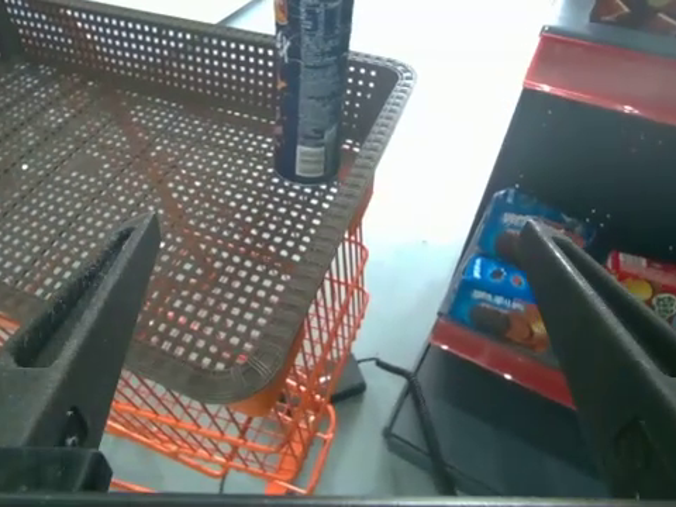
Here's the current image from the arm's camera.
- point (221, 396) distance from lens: 9.1 inches
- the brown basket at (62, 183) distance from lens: 16.7 inches
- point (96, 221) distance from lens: 15.7 inches
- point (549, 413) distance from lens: 39.5 inches
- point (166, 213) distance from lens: 16.1 inches
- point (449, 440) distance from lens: 38.0 inches
